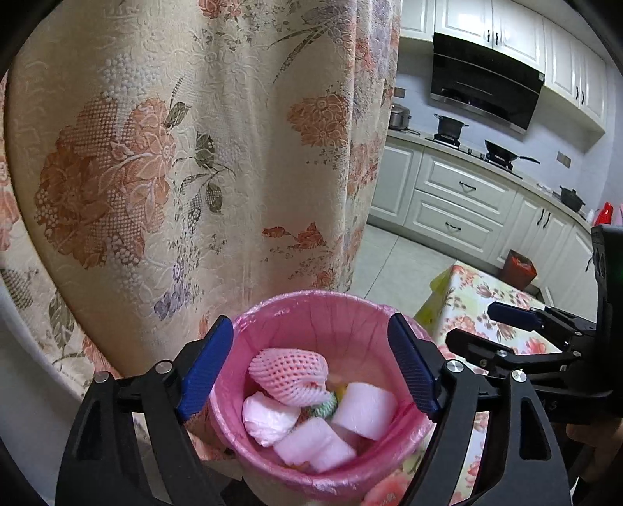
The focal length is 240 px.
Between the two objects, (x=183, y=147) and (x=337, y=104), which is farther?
(x=337, y=104)

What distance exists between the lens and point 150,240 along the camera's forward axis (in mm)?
116

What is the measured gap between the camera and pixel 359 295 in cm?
127.6

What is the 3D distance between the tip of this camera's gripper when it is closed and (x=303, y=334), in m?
0.226

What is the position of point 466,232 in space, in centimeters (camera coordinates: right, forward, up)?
(111.9, 148.6, 18.1)

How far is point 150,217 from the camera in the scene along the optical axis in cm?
11.2

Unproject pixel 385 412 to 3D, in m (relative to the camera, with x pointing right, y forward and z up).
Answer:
(0.088, 0.239, -0.188)

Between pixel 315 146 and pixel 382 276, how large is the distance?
126.7 centimetres

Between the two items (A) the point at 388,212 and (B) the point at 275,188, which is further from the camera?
(A) the point at 388,212

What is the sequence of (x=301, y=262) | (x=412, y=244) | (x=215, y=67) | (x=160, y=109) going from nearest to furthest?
(x=160, y=109) < (x=215, y=67) < (x=301, y=262) < (x=412, y=244)

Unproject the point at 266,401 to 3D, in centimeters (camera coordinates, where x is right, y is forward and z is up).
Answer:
(-6.3, 28.2, -19.7)

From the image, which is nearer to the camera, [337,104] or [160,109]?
[160,109]

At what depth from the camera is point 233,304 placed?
278 millimetres

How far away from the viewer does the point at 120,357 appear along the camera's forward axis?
12.2 cm

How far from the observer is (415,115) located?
1.694m

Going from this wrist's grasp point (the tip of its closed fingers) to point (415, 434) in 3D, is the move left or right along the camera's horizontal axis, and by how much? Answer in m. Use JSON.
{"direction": "right", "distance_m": 0.092}

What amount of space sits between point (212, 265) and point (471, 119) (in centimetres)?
221.4

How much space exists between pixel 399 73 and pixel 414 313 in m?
1.974

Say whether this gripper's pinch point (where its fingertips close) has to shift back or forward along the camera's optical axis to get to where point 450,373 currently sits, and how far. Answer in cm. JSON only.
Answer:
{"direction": "back", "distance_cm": 6.4}

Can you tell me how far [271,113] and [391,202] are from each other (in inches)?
65.04

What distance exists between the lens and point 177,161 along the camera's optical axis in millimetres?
137

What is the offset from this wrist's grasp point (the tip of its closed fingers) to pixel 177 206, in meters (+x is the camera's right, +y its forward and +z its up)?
(-0.094, 0.015, 0.071)

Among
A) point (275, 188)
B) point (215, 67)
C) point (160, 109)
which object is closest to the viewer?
point (160, 109)

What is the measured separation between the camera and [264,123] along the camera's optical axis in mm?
206

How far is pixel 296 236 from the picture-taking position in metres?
0.318

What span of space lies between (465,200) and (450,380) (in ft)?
5.657

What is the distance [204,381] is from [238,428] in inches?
7.05
